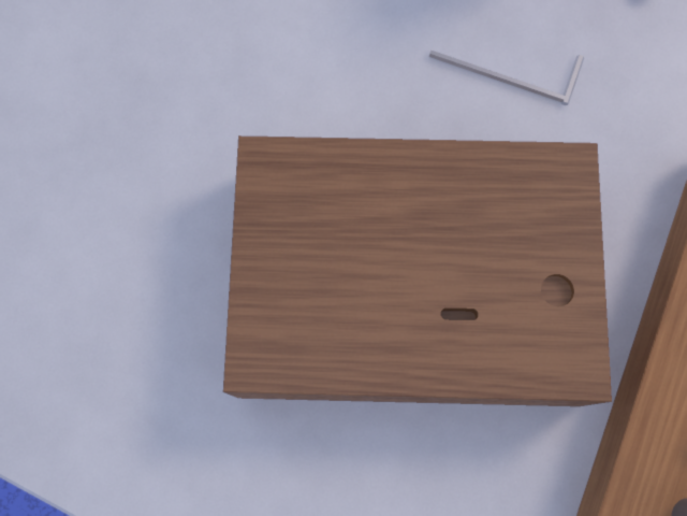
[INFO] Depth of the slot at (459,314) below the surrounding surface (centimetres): 0.9
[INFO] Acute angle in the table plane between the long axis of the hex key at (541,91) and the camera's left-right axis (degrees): 21
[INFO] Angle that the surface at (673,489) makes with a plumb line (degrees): 90
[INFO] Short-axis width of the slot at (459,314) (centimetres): 0.6
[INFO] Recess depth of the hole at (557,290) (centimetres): 0.5
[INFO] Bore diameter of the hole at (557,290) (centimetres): 1.6
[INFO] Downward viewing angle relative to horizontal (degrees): 77
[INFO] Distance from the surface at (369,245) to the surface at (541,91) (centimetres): 15.5
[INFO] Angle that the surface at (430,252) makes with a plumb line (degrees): 90
